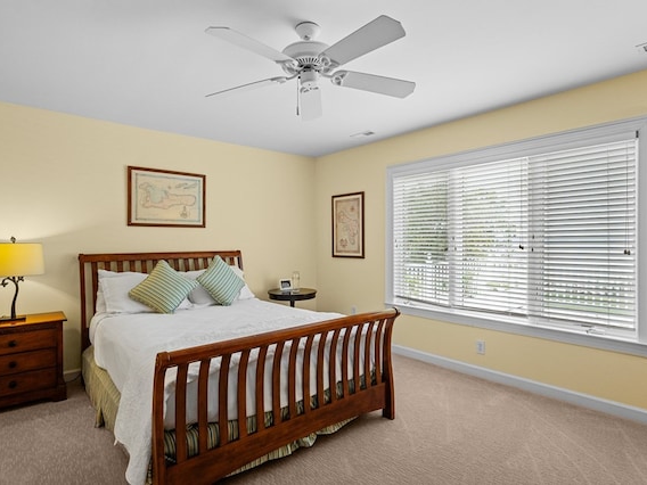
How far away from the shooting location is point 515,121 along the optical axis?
345 cm

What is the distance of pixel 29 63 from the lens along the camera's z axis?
260 cm

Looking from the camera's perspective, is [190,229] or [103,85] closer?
[103,85]

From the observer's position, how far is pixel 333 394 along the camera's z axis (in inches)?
101

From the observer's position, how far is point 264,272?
509 centimetres

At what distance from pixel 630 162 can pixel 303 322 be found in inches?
105

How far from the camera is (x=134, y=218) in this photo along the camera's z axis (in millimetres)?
4065

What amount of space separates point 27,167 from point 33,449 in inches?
92.7

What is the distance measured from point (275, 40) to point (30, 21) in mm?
1315

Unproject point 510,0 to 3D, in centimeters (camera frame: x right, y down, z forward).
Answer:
(93, -120, 194)

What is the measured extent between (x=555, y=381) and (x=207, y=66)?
11.9 ft

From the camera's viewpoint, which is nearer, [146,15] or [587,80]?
[146,15]

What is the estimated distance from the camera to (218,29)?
1713mm

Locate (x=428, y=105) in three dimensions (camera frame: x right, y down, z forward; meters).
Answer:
(0.93, -1.21, 3.43)

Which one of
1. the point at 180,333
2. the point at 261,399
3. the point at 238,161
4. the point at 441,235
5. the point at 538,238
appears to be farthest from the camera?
the point at 238,161

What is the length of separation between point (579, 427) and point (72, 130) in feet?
16.0

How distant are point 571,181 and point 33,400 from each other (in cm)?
462

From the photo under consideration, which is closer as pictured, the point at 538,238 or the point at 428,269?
the point at 538,238

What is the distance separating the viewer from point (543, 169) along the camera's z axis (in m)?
3.29

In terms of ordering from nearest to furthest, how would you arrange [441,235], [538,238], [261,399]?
[261,399], [538,238], [441,235]

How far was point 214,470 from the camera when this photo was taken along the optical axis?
1.99 metres

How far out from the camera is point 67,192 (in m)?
3.66

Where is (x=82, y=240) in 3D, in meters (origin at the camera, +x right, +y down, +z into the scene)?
(-2.33, -0.02, 3.75)
